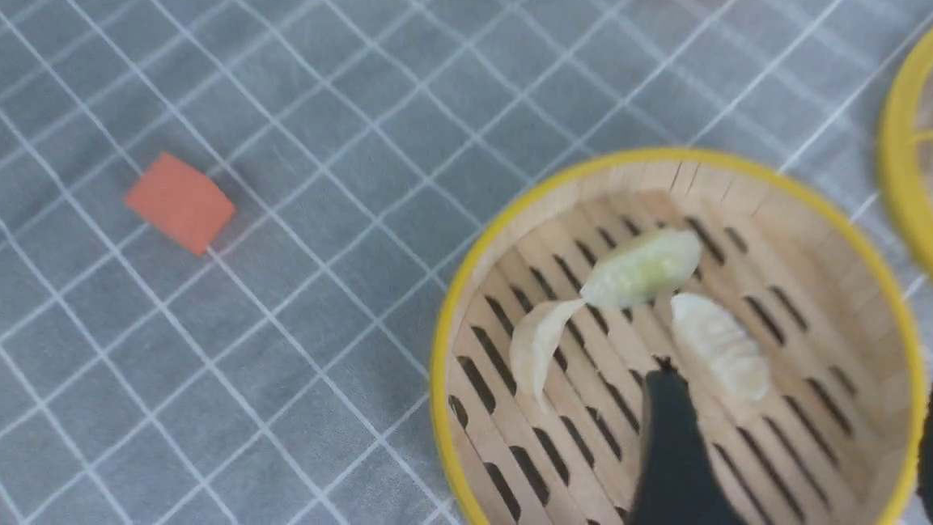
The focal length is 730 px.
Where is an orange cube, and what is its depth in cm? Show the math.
Pixel: (177, 200)
Edges: (160, 230), (203, 174)
Span in the image = √((203 − 160)² + (230 − 174)²) = 71 px
True span ≈ 4.0 cm
Distance = focal length × true span / span in the image = 730 × 4.0 / 71 = 41.1 cm
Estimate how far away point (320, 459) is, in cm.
39.8
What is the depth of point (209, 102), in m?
0.496
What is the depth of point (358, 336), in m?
0.423
